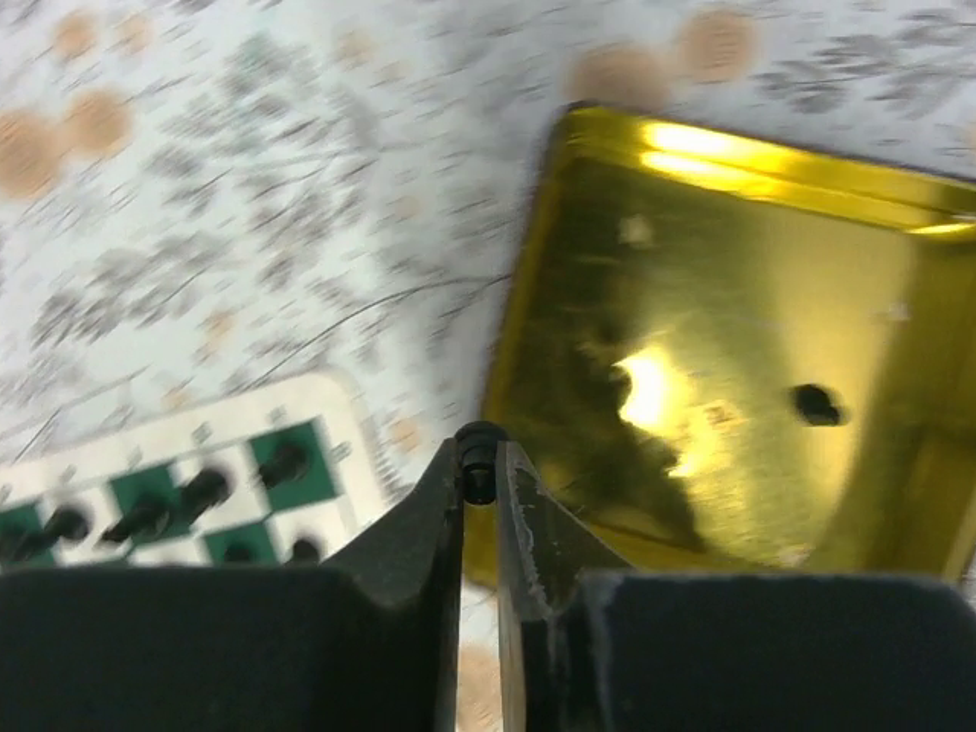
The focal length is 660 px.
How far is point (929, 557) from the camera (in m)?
0.235
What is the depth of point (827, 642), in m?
0.031
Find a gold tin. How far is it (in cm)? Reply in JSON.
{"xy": [773, 290], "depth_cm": 25.7}
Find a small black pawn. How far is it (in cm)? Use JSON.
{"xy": [284, 468], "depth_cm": 29.0}
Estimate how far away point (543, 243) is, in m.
0.265
